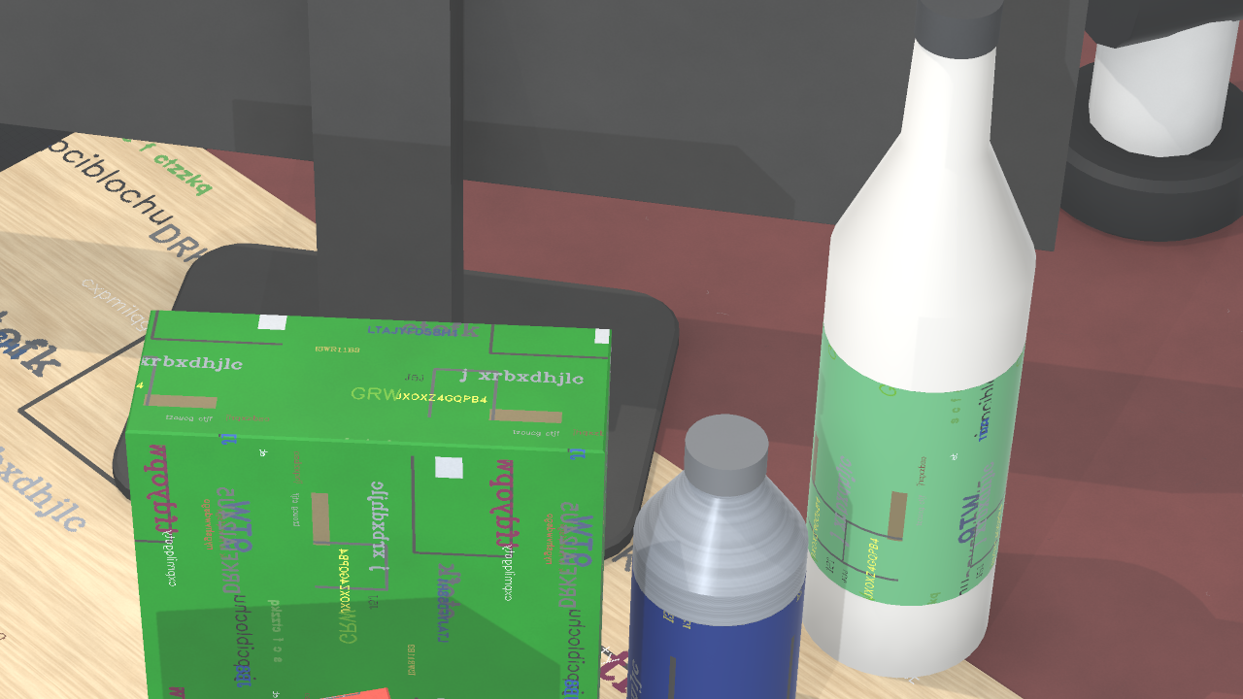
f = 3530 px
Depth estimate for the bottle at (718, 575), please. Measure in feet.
4.2
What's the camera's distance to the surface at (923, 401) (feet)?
4.3
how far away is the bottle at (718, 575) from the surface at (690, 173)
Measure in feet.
0.6
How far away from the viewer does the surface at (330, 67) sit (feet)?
4.4
